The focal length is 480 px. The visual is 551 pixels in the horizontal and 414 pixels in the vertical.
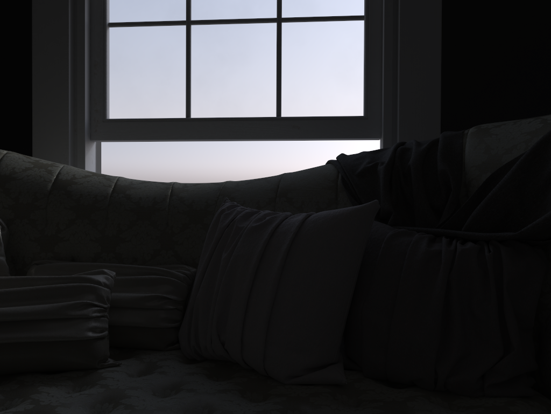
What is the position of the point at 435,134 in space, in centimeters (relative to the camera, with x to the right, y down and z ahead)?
(69, -35, 205)

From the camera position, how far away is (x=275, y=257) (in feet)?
3.94

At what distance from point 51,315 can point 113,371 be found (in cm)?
20

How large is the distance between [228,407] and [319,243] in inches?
17.1

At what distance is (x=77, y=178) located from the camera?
5.62 feet

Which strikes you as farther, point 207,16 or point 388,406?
point 207,16

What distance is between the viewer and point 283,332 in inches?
44.3

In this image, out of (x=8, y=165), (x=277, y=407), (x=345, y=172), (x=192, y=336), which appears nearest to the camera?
(x=277, y=407)

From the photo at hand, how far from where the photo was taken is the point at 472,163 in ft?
4.49

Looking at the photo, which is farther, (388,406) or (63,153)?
(63,153)

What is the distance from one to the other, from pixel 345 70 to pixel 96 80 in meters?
1.17

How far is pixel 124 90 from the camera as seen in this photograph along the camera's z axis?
228 centimetres

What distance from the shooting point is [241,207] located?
4.75 ft

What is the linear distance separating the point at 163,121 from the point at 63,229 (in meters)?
0.83

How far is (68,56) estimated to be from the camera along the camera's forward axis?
2185 millimetres

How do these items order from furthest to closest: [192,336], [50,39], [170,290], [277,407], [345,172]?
[50,39]
[345,172]
[170,290]
[192,336]
[277,407]

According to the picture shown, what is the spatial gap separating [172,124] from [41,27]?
2.42 feet

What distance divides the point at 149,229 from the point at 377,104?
1.18 m

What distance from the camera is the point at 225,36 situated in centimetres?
223

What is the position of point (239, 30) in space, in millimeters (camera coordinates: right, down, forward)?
(-170, -867, 2227)

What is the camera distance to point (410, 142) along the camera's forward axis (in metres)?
1.61

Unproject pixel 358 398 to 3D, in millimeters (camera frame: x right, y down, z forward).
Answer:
(185, 405, 1063)

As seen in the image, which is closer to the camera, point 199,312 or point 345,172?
point 199,312
